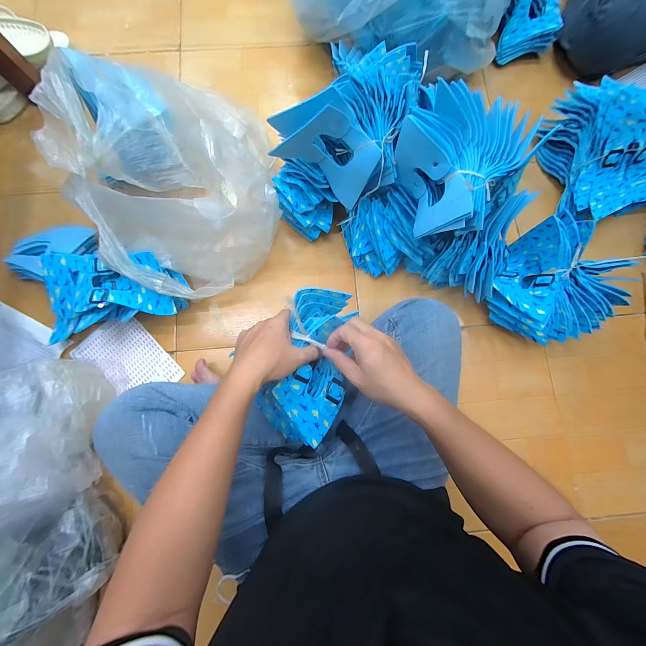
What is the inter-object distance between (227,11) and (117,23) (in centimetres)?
29.9

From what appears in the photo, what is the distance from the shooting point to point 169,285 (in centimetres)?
52.2

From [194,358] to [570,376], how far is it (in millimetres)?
808

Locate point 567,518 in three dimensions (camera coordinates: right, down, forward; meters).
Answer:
(0.243, 0.195, 0.272)

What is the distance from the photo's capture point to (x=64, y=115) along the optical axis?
492 millimetres

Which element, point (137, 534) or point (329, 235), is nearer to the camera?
point (137, 534)

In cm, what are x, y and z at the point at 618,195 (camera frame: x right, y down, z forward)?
(64.2, -27.7, 59.3)

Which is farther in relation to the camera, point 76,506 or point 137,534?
point 76,506

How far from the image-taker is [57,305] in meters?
0.527

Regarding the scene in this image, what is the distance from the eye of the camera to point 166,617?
8.65 inches

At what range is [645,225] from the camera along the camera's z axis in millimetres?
660

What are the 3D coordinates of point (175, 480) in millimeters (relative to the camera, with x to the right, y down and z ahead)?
(-135, 145, 251)

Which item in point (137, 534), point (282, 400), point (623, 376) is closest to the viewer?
point (137, 534)

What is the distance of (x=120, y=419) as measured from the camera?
34.5 centimetres

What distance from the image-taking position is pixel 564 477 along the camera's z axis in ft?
1.795

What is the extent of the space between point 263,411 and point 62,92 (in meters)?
0.644

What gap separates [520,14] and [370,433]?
1084 millimetres

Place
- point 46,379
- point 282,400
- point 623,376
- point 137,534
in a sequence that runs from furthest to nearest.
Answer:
1. point 623,376
2. point 46,379
3. point 282,400
4. point 137,534

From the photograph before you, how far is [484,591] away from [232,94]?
102.0 centimetres

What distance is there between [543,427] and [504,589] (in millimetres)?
504

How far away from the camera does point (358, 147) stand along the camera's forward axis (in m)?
0.457

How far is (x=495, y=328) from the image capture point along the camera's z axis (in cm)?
59.6

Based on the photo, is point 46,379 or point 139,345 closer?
point 46,379
